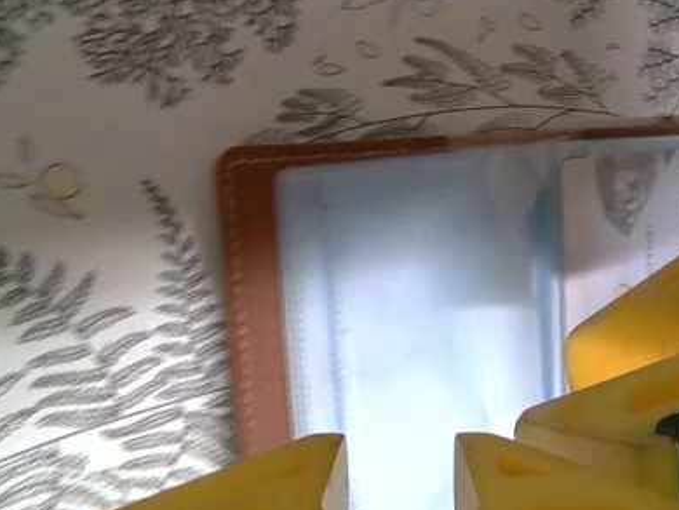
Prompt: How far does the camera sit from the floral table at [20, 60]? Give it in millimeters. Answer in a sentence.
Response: The depth is 131 millimeters.

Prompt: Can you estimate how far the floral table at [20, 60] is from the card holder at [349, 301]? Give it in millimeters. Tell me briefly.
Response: Best guess: 84 millimeters.

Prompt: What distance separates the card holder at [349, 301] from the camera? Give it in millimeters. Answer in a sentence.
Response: That's 160 millimeters.

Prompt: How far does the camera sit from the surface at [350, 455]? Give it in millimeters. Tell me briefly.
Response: Somewhere near 166 millimeters.

